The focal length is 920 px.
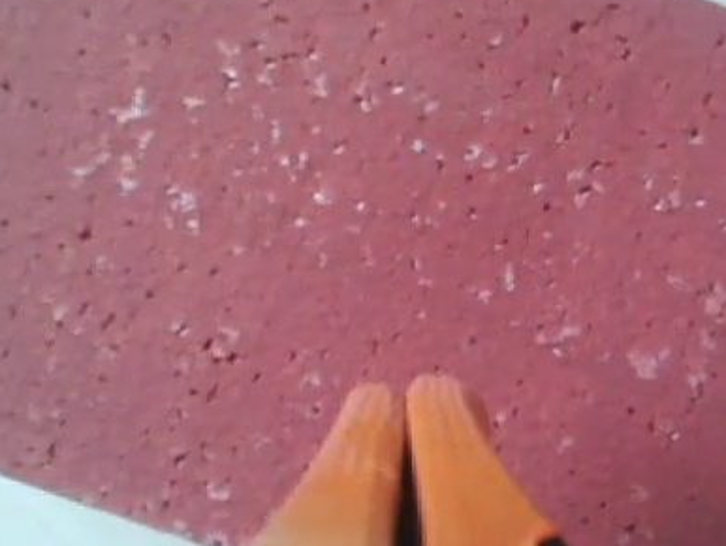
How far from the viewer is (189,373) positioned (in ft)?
0.54

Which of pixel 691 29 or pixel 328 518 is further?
pixel 691 29

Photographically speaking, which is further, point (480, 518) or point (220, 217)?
point (220, 217)

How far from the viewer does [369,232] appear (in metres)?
0.16

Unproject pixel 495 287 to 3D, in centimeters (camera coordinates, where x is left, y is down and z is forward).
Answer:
(-2.3, 0.2, 16.0)

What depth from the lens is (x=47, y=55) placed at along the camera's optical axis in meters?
0.16

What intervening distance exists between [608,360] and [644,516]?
29 millimetres

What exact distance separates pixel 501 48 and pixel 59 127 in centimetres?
7.6

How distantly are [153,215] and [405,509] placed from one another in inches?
3.25

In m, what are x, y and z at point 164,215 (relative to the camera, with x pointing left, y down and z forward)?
(0.034, -0.010, 0.161)

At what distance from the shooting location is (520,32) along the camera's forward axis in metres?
0.15

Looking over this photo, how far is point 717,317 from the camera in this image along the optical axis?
0.519 feet

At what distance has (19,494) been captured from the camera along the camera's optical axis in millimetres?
271

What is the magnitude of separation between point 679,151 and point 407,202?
47mm

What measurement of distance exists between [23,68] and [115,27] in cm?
1.7

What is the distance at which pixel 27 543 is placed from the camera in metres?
0.27

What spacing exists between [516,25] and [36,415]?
10.6cm

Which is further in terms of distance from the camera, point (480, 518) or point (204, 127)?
point (204, 127)

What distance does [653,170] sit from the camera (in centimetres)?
15.5

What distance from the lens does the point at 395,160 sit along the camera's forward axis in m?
0.16

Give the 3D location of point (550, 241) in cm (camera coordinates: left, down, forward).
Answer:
(-3.2, -0.5, 15.8)
